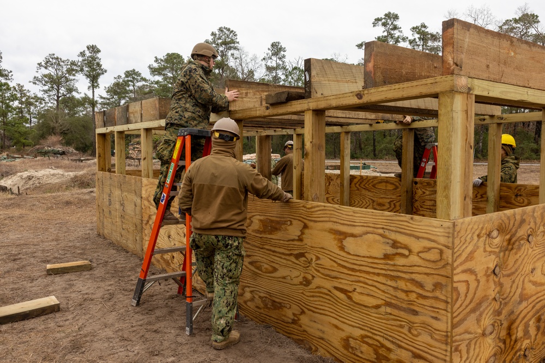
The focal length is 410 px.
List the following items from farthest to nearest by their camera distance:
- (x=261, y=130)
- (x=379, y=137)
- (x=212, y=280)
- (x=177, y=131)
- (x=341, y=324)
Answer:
1. (x=379, y=137)
2. (x=261, y=130)
3. (x=177, y=131)
4. (x=212, y=280)
5. (x=341, y=324)

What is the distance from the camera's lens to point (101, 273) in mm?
6305

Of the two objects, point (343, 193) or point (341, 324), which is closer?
point (341, 324)

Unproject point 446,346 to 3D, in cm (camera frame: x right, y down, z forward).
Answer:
(106, 101, 249)

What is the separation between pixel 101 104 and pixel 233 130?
6374 cm

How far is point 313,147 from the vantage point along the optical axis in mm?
3631

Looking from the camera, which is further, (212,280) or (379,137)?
(379,137)

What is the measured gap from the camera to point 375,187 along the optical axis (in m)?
6.70

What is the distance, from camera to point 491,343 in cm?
278

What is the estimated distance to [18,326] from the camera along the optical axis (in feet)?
14.1

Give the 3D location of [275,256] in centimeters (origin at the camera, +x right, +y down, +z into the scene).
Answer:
(3, 72, 390)

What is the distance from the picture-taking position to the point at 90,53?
49.7m

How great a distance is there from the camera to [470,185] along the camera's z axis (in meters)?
2.62

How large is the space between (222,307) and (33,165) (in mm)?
29352

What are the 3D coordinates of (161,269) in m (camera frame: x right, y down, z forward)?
(-1.76, 1.39, 6.44)

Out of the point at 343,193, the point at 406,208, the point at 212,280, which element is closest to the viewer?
the point at 212,280

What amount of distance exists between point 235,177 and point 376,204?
380 cm

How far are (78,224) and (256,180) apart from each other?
27.9 ft

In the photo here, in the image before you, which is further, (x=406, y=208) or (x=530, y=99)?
(x=406, y=208)

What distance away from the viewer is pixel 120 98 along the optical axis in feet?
194

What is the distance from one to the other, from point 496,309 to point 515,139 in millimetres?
40365

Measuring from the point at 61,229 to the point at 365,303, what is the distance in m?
8.94

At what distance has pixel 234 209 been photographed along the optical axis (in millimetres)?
3604
